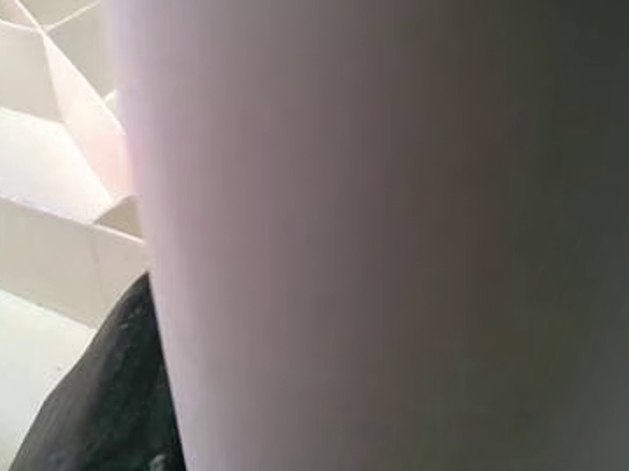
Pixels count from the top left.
| depth of the spot at pixel 97,408 | 62 mm |
| estimated 3D distance, the spot at pixel 135,321 to the spot at pixel 139,298 | 5 mm |
| farther one between the spot at pixel 139,298 and the spot at pixel 589,195 | the spot at pixel 139,298 |
